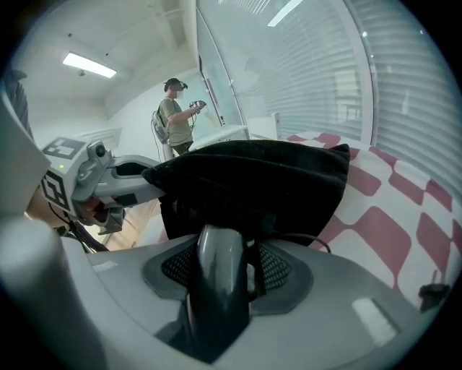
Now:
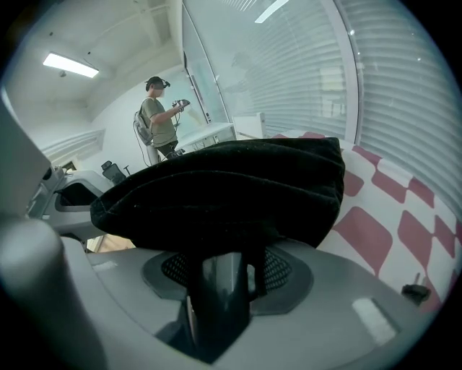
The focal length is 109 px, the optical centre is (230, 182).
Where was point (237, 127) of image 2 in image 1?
[251, 129]
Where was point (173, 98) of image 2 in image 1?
[190, 99]
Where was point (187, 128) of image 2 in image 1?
[202, 130]
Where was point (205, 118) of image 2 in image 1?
[219, 121]
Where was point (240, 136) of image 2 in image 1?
[254, 137]
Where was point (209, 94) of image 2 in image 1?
[224, 97]
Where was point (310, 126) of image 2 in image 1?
[325, 128]
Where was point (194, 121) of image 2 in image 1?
[210, 123]
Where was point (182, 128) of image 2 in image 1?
[197, 130]
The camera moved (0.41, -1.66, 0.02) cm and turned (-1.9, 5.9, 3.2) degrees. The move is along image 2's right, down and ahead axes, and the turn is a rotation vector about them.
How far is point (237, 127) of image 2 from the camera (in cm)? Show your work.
In image 1: (251, 129)
Lens distortion: small
Without the rotation = (251, 129) rotated by (1.9, -5.9, -3.2) degrees = (237, 124)
Parallax in y = 124 - 127 = -3 px, too small to triangulate
Depth ≈ 67.8 cm
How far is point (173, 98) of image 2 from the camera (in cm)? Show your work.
In image 1: (190, 99)
Lens distortion: too large to triangulate
Depth ≈ 204.8 cm
